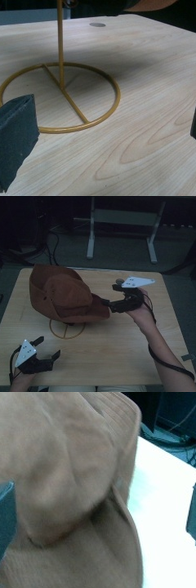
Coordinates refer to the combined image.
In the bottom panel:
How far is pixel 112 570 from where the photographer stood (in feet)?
1.023

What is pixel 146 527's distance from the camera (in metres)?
0.372

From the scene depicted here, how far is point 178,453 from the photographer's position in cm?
155.0

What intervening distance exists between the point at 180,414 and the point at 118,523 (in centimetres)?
140.4

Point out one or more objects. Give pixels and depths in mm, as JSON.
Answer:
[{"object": "hat", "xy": [14, 458], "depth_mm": 245}]

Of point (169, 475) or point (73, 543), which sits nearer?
point (73, 543)

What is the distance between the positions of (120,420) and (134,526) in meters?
0.160

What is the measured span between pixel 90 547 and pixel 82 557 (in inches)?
0.76

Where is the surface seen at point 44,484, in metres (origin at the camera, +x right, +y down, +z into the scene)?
(-0.064, -0.006, 0.267)

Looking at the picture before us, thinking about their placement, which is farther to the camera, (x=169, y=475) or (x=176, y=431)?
(x=176, y=431)

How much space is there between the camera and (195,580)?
0.313 m

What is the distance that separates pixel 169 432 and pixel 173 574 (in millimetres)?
1504

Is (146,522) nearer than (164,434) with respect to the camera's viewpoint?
Yes

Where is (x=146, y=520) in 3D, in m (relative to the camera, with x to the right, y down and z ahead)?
(0.078, 0.050, 0.383)

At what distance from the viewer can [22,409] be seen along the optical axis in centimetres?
24.9

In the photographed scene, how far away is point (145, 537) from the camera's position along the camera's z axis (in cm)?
35.9

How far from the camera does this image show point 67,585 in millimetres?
292

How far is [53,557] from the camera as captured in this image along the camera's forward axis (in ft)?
1.035
